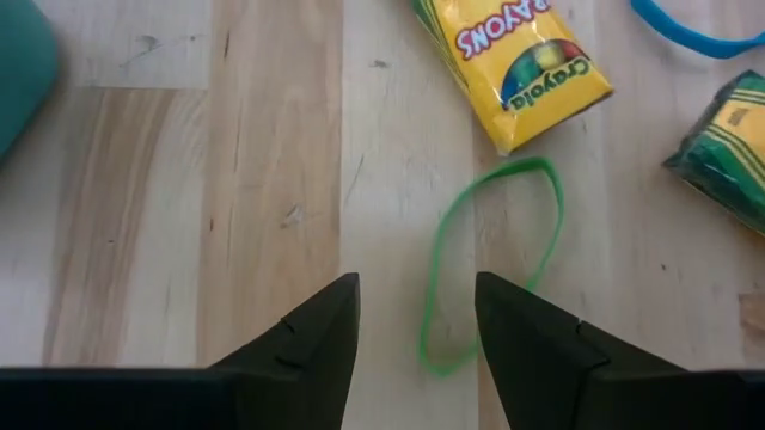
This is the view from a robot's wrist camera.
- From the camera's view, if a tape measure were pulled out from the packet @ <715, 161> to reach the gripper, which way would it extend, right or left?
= left
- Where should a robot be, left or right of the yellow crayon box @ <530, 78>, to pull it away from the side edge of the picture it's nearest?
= left
